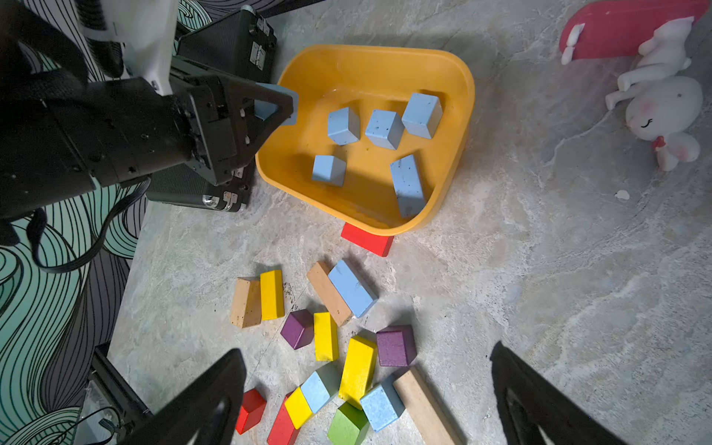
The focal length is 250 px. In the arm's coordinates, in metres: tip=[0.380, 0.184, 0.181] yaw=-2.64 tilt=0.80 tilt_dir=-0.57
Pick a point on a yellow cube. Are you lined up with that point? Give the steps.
Yellow cube: at (362, 353)
Spot straight below the gripper: (442, 312)
Offset right in the picture ≈ -0.084 m
Offset up in the picture ≈ -0.043 m
Picture right, in the arm's axes = (cos(yaw), sin(yaw)) = (cos(-2.64), sin(-2.64)) = (-0.877, -0.481)
Picture up, in the arm's axes = (-sin(yaw), cos(yaw)) = (0.481, -0.877)
Move = offset right · picture right + offset up · picture up = -0.084 · (-0.877, -0.481) + (-0.043) · (0.481, -0.877) = (0.053, 0.078) m
New position = tip + move = (0.380, 0.184) + (0.053, 0.078) = (0.433, 0.262) m
Distance to move = √(0.053² + 0.078²) = 0.094 m
Lined up (within 0.02 m)? 0.094 ≥ 0.02, so no
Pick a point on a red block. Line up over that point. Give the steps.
Red block: at (374, 243)
Spot straight below the gripper: (442, 312)
Offset right in the picture ≈ -0.067 m
Offset up in the picture ≈ 0.067 m
Picture right, in the arm's axes = (cos(yaw), sin(yaw)) = (cos(-2.64), sin(-2.64)) = (-0.877, -0.481)
Picture up, in the arm's axes = (-sin(yaw), cos(yaw)) = (0.481, -0.877)
Move = offset right · picture right + offset up · picture up = -0.067 · (-0.877, -0.481) + 0.067 · (0.481, -0.877) = (0.091, -0.027) m
New position = tip + move = (0.380, 0.184) + (0.091, -0.027) = (0.471, 0.157) m
Distance to move = √(0.091² + (-0.027)²) = 0.095 m
Lined up before moving (within 0.02 m)? 0.095 ≥ 0.02, so no
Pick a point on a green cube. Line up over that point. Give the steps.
Green cube: at (349, 424)
Spot straight below the gripper: (442, 312)
Offset right in the picture ≈ -0.091 m
Offset up in the picture ≈ -0.101 m
Picture right, in the arm's axes = (cos(yaw), sin(yaw)) = (cos(-2.64), sin(-2.64)) = (-0.877, -0.481)
Picture up, in the arm's axes = (-sin(yaw), cos(yaw)) = (0.481, -0.877)
Move = offset right · picture right + offset up · picture up = -0.091 · (-0.877, -0.481) + (-0.101) · (0.481, -0.877) = (0.031, 0.132) m
New position = tip + move = (0.380, 0.184) + (0.031, 0.132) = (0.411, 0.316) m
Distance to move = √(0.031² + 0.132²) = 0.136 m
Lined up before moving (within 0.02 m)? 0.136 ≥ 0.02, so no
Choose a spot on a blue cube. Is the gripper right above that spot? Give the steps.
Blue cube: at (384, 130)
Spot straight below the gripper: (442, 312)
Offset right in the picture ≈ -0.044 m
Offset up in the picture ≈ 0.178 m
Picture right, in the arm's axes = (cos(yaw), sin(yaw)) = (cos(-2.64), sin(-2.64)) = (-0.877, -0.481)
Picture up, in the arm's axes = (-sin(yaw), cos(yaw)) = (0.481, -0.877)
Move = offset right · picture right + offset up · picture up = -0.044 · (-0.877, -0.481) + 0.178 · (0.481, -0.877) = (0.124, -0.135) m
New position = tip + move = (0.380, 0.184) + (0.124, -0.135) = (0.504, 0.049) m
Distance to move = √(0.124² + (-0.135)²) = 0.183 m
Lined up (within 0.02 m)? 0.183 ≥ 0.02, so no
